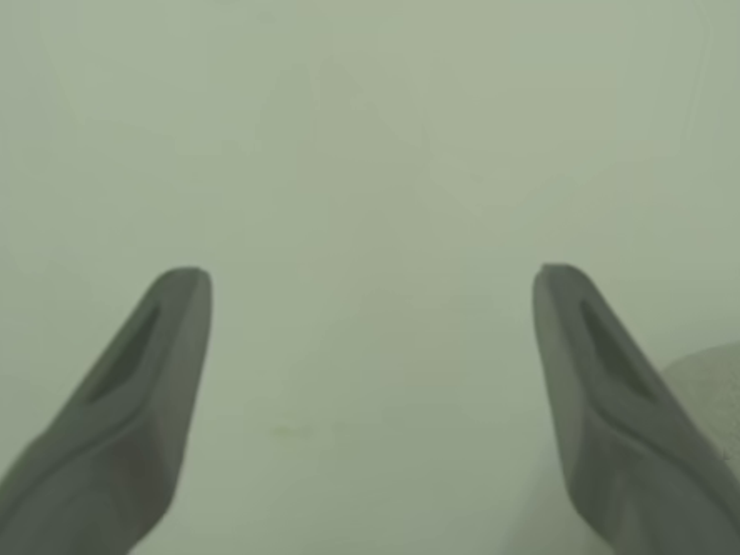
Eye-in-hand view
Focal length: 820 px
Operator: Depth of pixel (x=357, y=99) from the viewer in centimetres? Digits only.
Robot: 53.5
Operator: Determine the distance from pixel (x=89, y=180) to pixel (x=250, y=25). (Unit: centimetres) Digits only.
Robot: 17.4
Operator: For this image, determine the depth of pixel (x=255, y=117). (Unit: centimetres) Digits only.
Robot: 55.3
